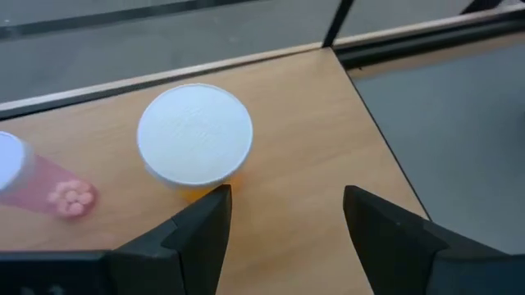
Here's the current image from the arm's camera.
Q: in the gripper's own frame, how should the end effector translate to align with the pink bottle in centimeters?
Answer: Left by 10.7 cm / up by 0.7 cm.
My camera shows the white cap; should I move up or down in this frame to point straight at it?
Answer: Up.
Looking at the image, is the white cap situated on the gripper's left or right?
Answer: Left.
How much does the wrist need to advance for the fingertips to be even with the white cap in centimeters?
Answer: About 0.9 cm.
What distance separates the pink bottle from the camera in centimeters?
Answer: About 11.2 cm.
